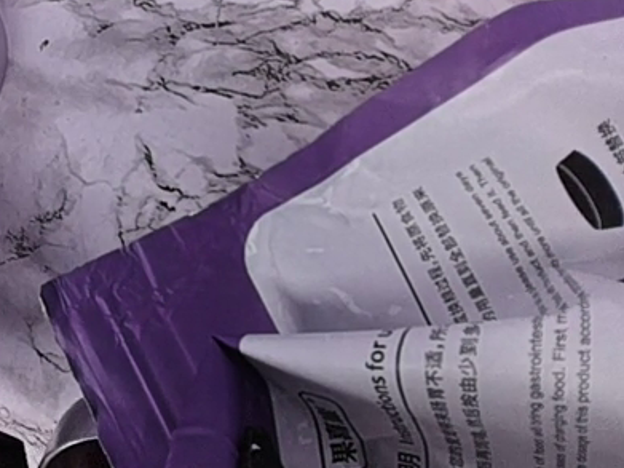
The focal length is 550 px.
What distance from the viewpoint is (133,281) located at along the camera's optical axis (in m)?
0.119

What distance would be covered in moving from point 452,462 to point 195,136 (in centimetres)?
15.4

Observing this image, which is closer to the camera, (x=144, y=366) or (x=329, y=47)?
(x=144, y=366)

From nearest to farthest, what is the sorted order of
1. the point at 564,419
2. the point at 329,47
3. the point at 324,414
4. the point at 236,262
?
the point at 564,419
the point at 324,414
the point at 236,262
the point at 329,47

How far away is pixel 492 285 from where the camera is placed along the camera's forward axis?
0.329 ft

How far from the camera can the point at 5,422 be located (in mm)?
211

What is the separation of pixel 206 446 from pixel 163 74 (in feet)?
0.539

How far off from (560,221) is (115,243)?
16.6cm

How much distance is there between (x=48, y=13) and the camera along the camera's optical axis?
0.217 meters

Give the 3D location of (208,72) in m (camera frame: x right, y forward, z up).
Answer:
(-0.040, 0.204, 0.062)

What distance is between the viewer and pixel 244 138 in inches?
7.91

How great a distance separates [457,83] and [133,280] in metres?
0.081

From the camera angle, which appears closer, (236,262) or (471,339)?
(471,339)

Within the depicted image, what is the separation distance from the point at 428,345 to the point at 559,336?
21 mm

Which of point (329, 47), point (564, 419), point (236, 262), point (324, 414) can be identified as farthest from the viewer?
point (329, 47)

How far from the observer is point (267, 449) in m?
0.088

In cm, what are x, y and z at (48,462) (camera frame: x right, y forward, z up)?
(-7.1, 13.3, -6.6)

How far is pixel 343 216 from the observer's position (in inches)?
4.50

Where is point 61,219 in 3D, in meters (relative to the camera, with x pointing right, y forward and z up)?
(-0.103, 0.210, 0.005)

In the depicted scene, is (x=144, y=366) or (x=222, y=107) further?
(x=222, y=107)

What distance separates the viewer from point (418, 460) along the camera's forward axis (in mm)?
94

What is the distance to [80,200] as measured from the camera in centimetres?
21.0
